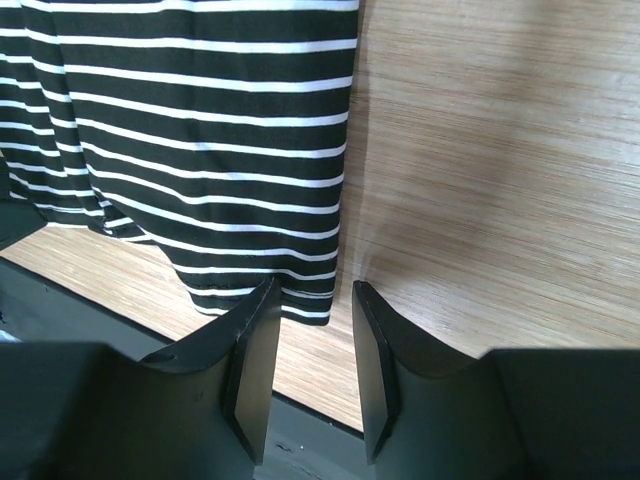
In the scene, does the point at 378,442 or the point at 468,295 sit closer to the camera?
the point at 378,442

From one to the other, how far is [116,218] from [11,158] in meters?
0.07

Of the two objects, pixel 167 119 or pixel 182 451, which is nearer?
pixel 182 451

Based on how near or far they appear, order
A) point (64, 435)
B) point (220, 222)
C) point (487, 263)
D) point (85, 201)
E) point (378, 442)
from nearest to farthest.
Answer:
1. point (64, 435)
2. point (378, 442)
3. point (487, 263)
4. point (220, 222)
5. point (85, 201)

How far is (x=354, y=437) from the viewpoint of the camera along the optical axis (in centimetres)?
20.5

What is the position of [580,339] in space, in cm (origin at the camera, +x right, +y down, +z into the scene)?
(8.2, 3.2, 12.3)

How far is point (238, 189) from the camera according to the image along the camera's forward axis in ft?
0.44

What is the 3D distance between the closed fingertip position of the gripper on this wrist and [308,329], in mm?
38

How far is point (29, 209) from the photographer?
0.619 ft

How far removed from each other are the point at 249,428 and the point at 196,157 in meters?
0.09

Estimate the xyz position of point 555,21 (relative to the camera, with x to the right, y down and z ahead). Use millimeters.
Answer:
(52, -49, 87)

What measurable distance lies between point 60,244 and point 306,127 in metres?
0.21

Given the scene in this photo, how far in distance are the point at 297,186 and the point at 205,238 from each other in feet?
0.16

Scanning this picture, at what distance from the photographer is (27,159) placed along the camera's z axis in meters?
0.19

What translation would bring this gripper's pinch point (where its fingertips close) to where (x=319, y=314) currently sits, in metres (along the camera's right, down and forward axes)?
(0.002, 0.012, 0.006)

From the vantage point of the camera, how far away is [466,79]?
0.10m

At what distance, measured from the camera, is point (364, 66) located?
0.362 ft

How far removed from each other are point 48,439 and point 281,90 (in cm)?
9.9

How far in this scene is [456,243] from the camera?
0.411 ft

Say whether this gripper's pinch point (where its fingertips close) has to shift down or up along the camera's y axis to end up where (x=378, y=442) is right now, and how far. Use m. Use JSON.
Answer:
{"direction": "down", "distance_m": 0.024}

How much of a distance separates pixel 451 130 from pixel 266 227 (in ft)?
0.23

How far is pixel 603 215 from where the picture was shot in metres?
0.10

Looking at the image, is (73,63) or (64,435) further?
(73,63)

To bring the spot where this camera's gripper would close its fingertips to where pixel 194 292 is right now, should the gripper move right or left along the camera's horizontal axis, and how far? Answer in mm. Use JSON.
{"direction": "left", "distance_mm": 52}

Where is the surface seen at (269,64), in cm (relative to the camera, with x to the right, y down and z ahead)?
(-1.4, -4.8, 10.7)

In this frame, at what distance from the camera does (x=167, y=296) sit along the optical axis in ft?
0.73

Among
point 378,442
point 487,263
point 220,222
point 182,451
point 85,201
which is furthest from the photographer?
point 85,201
